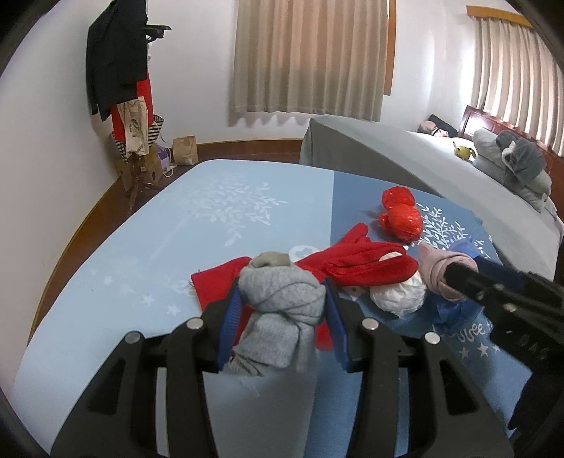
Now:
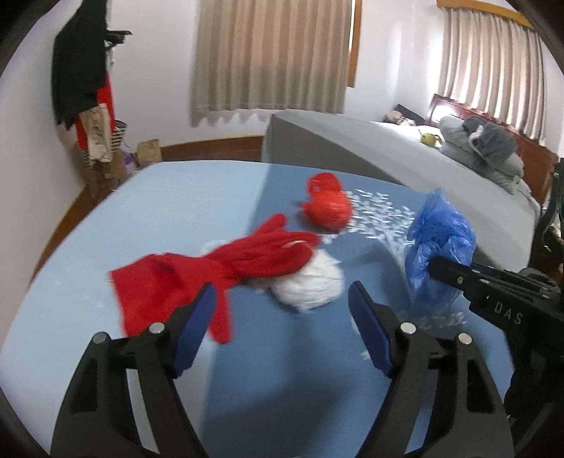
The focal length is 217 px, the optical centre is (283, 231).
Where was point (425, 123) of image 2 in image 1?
[459, 135]
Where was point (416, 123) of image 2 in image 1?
[449, 135]
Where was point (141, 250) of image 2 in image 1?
[216, 252]
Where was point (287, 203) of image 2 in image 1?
[359, 212]
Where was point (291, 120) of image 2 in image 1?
[331, 125]
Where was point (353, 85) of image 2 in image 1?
[389, 93]
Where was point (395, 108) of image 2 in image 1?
[429, 118]
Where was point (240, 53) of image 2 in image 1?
[279, 55]
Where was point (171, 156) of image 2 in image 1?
[207, 154]
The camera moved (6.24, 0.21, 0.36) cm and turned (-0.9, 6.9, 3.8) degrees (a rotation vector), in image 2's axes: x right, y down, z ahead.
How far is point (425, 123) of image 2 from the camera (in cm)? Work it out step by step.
Same point in image 1: (459, 135)
Lens distortion: too large to triangulate
Depth ≈ 205.9 cm
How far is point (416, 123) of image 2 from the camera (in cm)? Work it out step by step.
Same point in image 1: (449, 135)
Lens distortion: too large to triangulate
Depth ≈ 210.1 cm
